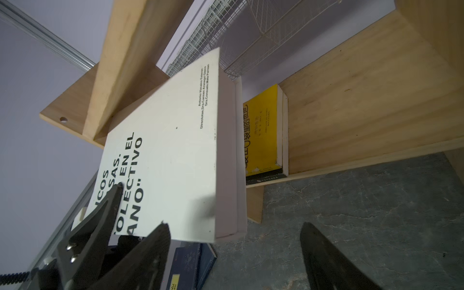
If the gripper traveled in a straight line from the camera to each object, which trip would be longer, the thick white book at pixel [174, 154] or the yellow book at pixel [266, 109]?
the yellow book
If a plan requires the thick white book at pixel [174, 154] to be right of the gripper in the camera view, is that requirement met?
no
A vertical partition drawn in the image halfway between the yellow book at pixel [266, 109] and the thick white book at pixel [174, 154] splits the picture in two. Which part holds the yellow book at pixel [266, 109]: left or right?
right
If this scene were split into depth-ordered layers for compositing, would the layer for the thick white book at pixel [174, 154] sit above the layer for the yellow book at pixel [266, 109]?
yes
